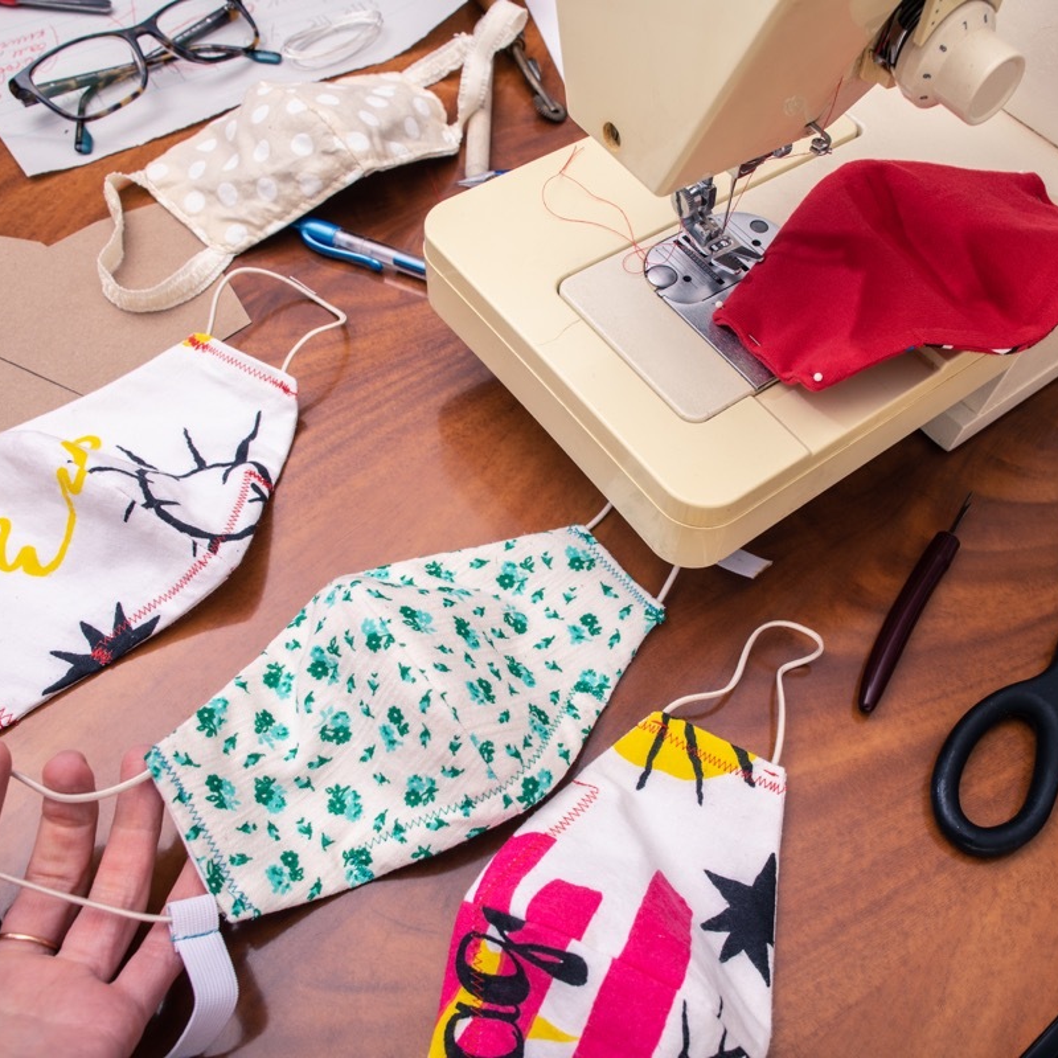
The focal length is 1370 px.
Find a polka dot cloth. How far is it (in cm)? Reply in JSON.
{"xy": [295, 152], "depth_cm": 66.3}
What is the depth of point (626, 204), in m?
0.603
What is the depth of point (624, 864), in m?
0.513
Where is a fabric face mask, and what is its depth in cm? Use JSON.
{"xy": [398, 717], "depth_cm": 51.6}
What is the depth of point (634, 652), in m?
0.574
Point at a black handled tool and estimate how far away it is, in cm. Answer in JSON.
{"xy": [906, 612], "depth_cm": 58.2}
